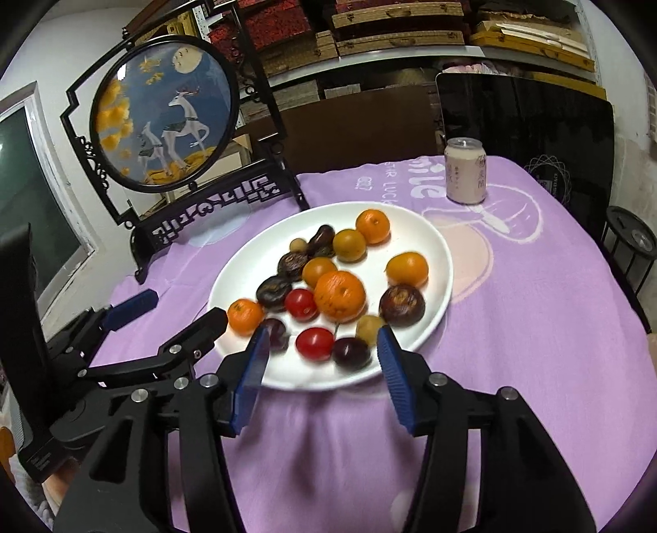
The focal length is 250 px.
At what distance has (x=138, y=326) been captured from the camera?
0.999ft

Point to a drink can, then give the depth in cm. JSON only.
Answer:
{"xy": [466, 170], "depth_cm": 29.0}

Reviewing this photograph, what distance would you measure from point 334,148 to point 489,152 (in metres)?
0.664

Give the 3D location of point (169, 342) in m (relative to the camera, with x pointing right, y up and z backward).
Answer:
(-0.081, -0.039, -0.109)

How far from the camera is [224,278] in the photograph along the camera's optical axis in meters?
0.288

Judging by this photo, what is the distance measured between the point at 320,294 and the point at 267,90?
365mm

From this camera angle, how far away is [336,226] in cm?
33.9

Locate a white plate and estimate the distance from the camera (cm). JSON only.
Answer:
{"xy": [435, 246], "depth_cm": 23.7}

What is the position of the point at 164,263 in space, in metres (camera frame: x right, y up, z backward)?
(-0.311, 0.008, -0.420)

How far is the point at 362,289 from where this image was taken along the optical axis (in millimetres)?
216

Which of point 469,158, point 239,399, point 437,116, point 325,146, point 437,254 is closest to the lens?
point 239,399

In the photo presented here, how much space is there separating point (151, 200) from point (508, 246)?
163.6cm

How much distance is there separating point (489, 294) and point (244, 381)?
0.222m

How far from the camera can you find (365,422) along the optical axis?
159mm

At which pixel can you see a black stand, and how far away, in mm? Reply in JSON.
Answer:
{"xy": [164, 111], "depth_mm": 314}

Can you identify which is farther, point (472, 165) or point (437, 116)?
point (437, 116)

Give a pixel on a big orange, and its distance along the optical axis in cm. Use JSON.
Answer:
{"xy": [340, 295], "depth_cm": 20.9}

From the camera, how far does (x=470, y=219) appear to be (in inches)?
11.60

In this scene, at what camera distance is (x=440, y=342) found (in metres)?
0.189

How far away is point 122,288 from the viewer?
432mm

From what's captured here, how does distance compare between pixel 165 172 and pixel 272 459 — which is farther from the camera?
pixel 165 172
